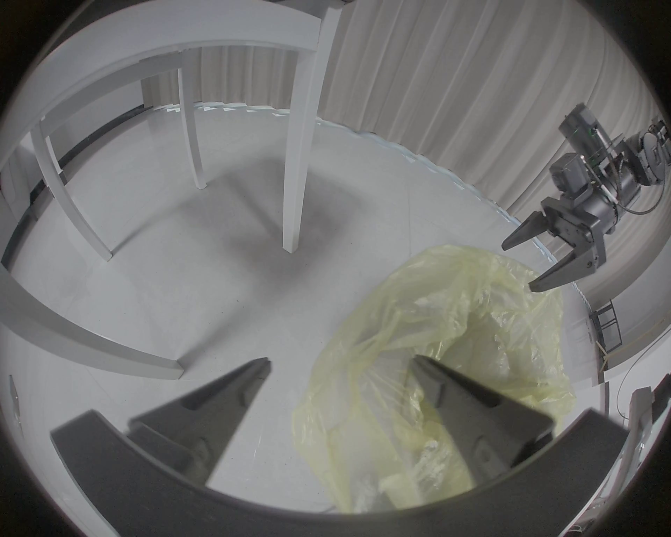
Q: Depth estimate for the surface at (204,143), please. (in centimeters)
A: I'd say 59.0 cm.
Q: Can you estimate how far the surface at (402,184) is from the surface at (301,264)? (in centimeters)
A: My estimate is 60.9 cm.
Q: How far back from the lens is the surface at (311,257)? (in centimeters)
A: The depth is 40.8 cm.
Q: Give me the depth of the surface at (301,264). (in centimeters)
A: The camera is 39.1 cm from the surface at (301,264).
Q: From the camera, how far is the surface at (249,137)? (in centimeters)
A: Looks like 67.9 cm.
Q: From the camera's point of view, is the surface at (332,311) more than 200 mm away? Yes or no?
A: Yes.
